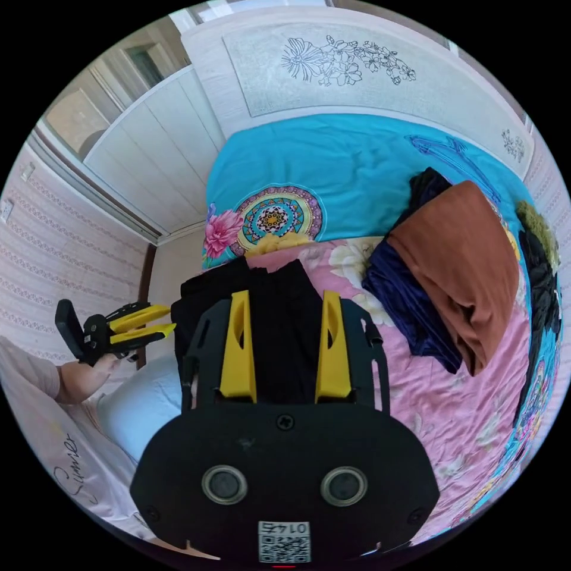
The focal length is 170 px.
1. Along the optical axis, what's the offset from the spot at [356, 296] to the spot at [266, 243]?
1: 2.1 cm 2: 3.8 cm 3: 6.9 cm 4: 12.6 cm
3
2. Relative to the camera, is the spot at [358, 291] farther off than the spot at [363, 179]?
1: No 2: Yes
1
3. Work out how far the spot at [290, 262] is from the camera's viewpoint.
1: 29.1 cm 2: 14.3 cm
1
4. Tell me how far into the scene the spot at [313, 158] sits, measured from the camera.
1: 9.0 cm 2: 36.1 cm 3: 18.0 cm 4: 72.3 cm
2
5. How far off is the spot at [351, 265] from whoever took this picture?
1: 12.7 cm 2: 27.8 cm 3: 5.8 cm
2
